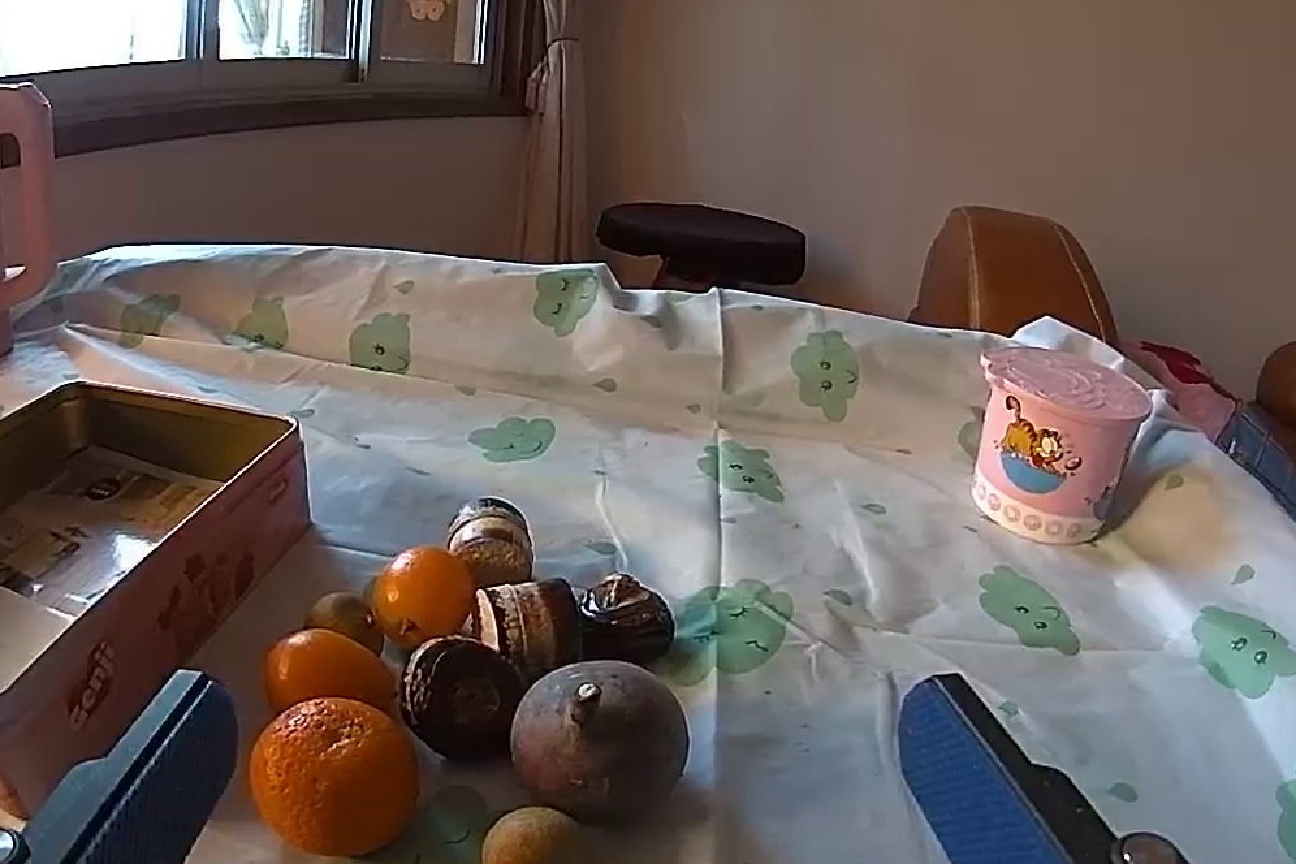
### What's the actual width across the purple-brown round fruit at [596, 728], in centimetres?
approx. 4.8 cm

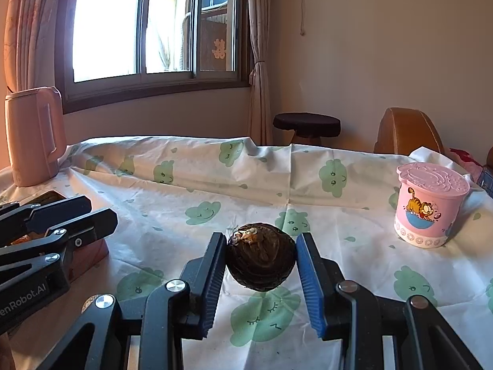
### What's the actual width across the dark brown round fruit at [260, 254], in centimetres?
approx. 3.4 cm

